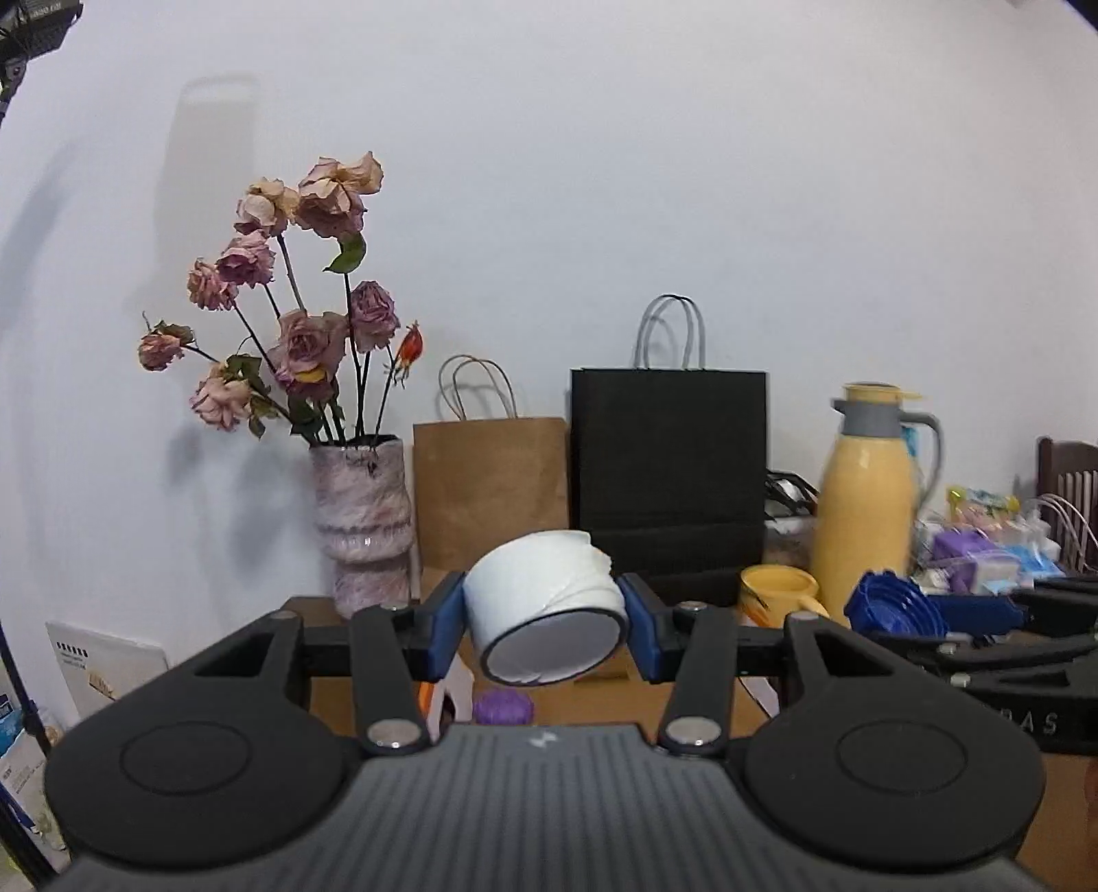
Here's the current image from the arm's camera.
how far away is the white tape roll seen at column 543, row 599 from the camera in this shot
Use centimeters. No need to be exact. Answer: 12 cm
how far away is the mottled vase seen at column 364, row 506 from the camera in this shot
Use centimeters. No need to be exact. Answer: 60 cm
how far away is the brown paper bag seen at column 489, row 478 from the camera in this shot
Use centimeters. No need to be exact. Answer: 67 cm
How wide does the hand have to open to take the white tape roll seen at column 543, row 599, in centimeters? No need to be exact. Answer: 4 cm
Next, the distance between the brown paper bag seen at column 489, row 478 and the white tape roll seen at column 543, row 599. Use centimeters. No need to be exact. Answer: 55 cm
